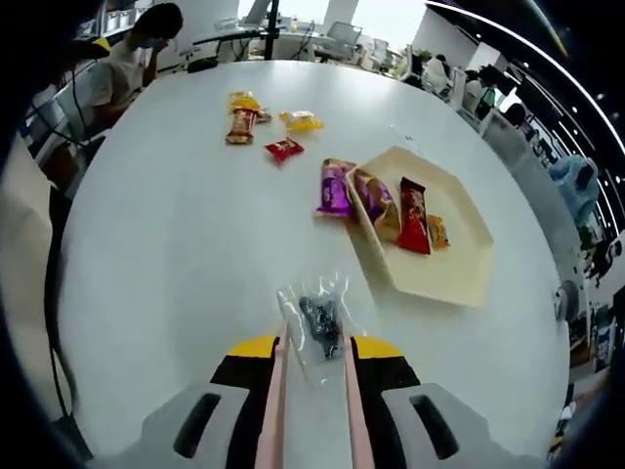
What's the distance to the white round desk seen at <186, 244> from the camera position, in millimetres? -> 158 millimetres from the camera.
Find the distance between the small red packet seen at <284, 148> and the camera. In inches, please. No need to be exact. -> It's about 9 inches away.
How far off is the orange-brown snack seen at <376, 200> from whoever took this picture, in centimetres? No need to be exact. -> Close to 19 centimetres.
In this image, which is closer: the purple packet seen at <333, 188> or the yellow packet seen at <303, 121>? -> I'd say the purple packet.
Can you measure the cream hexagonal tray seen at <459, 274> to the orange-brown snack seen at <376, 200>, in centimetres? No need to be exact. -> I get 13 centimetres.
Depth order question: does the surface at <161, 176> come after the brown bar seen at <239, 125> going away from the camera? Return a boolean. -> False
